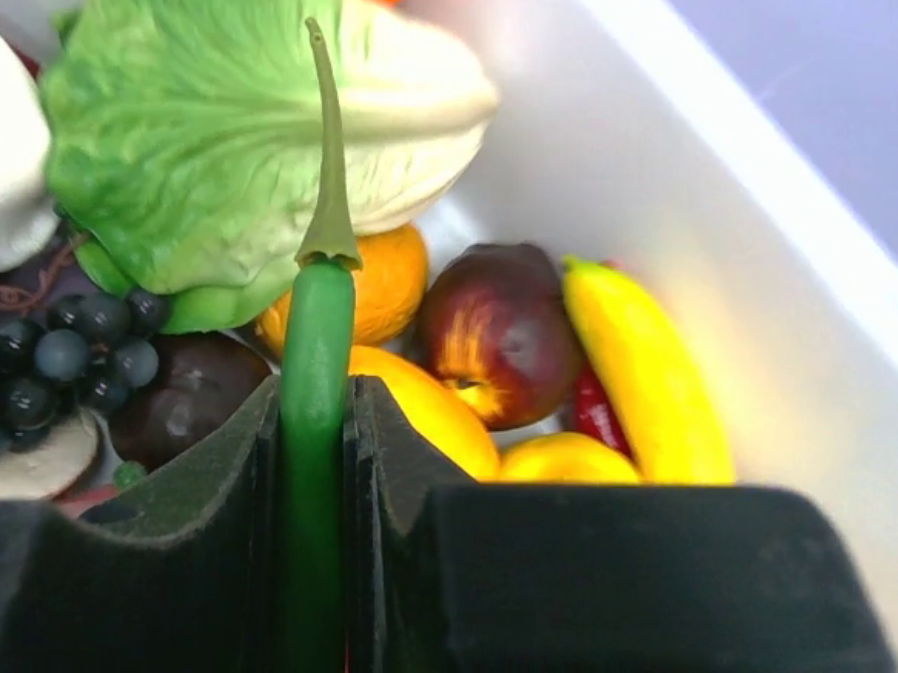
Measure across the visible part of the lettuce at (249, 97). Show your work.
Actual size ≈ 13.8 cm
Edges: (64, 214), (391, 9)
Apparent size = √((391 - 64)² + (214 - 9)²) = 386 px
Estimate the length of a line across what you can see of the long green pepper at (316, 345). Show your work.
Actual size ≈ 1.2 cm
Edges: (286, 344), (350, 347)
Apparent size = √((350 - 286)² + (347 - 344)²) = 64 px
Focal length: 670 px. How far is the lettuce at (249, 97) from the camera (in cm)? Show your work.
Depth = focal length × actual size / apparent size = 670 × 13.8 / 386 = 24.0 cm
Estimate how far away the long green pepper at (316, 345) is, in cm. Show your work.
Depth = focal length × actual size / apparent size = 670 × 1.2 / 64 = 12.6 cm
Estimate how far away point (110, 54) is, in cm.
22.5
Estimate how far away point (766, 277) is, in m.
0.23
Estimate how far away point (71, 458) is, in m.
0.25
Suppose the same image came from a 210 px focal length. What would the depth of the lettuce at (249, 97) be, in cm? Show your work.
Depth = focal length × actual size / apparent size = 210 × 13.8 / 386 = 7.5 cm
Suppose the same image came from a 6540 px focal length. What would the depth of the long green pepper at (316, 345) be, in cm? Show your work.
Depth = focal length × actual size / apparent size = 6540 × 1.2 / 64 = 122.6 cm
